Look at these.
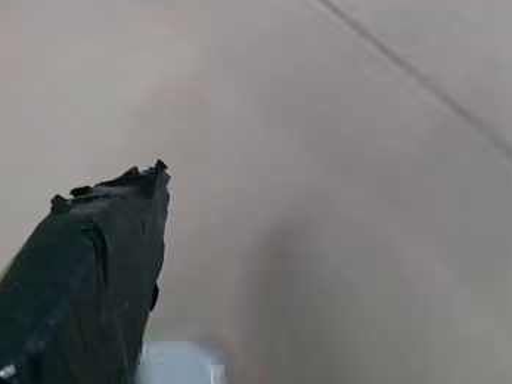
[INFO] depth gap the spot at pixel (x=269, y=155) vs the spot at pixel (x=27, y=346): 77mm
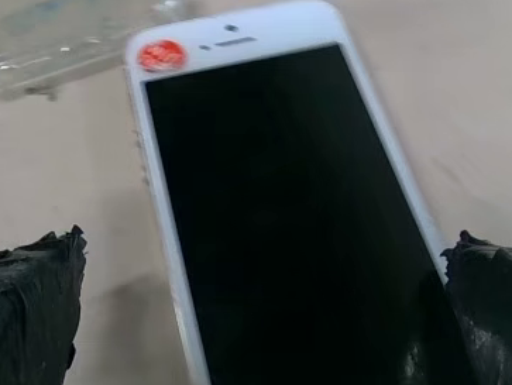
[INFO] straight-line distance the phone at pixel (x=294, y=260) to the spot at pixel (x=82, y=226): 48mm
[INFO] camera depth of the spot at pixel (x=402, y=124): 137mm
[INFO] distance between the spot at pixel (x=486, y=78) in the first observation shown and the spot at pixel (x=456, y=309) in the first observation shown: 59mm
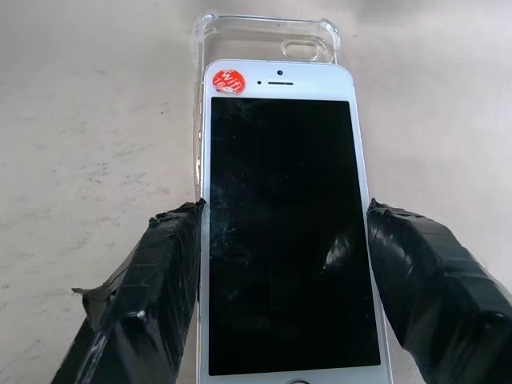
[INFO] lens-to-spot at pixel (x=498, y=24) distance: 155mm
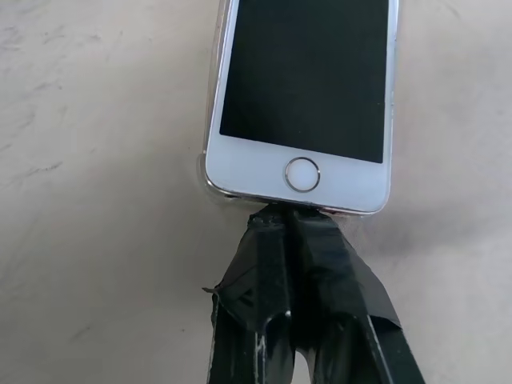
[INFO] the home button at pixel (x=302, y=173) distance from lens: 92mm
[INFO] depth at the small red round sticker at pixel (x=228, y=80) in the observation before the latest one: 118mm
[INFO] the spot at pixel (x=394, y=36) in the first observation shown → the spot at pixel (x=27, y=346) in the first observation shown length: 120mm
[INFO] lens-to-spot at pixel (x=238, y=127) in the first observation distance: 141mm
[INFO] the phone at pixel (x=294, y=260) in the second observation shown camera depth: 113mm
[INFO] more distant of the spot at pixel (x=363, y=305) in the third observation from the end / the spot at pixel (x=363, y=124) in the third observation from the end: the spot at pixel (x=363, y=124) in the third observation from the end
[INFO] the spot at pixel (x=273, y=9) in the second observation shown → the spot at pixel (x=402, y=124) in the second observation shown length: 46mm
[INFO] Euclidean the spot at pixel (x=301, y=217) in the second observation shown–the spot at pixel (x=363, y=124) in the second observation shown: 29mm
